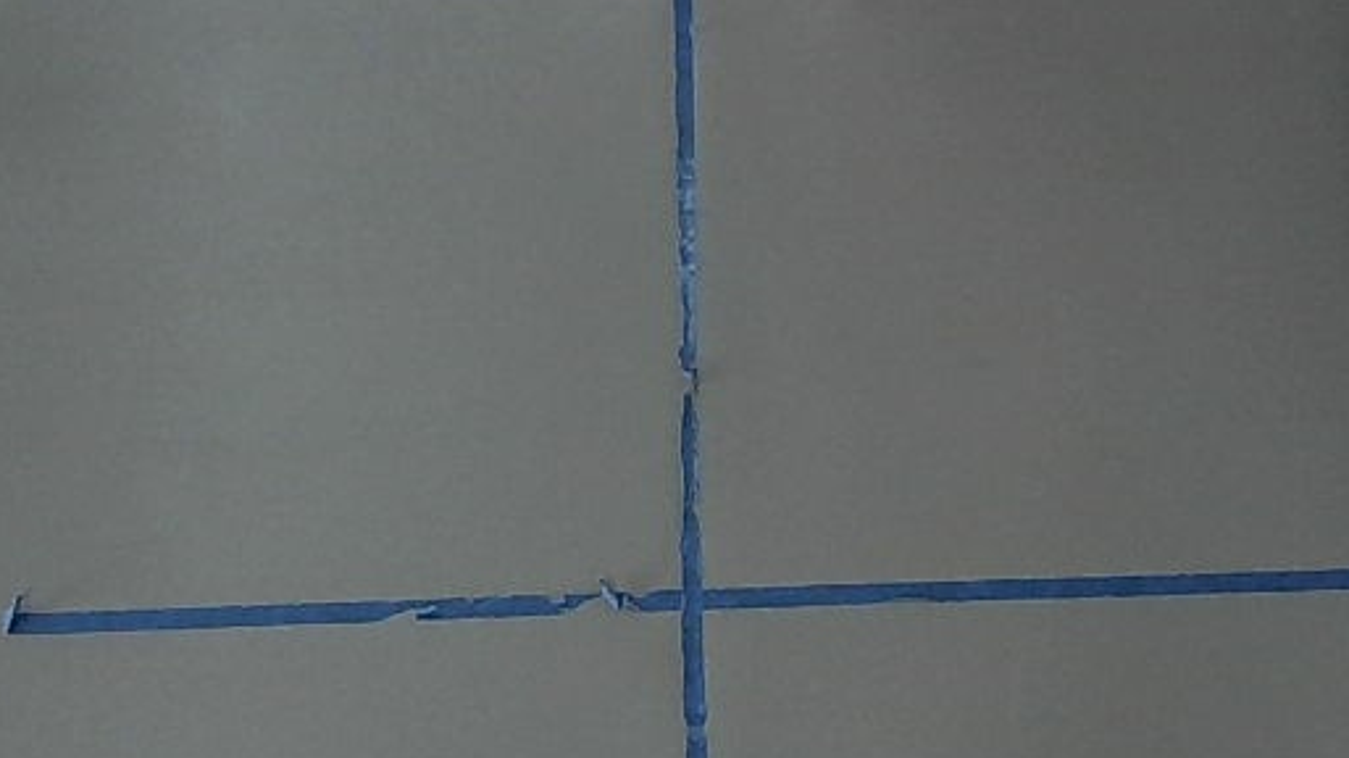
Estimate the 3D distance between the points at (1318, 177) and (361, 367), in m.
0.496
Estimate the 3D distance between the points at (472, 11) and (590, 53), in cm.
6.8
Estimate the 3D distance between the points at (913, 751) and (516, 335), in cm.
27.6
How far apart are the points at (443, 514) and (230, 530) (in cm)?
9.9
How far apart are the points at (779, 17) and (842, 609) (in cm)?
32.7
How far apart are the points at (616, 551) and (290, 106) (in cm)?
29.5
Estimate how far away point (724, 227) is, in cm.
91.4
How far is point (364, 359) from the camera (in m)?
0.877
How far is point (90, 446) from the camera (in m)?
0.850
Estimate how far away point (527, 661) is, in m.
0.818
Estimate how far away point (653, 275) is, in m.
0.899
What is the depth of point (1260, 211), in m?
0.930
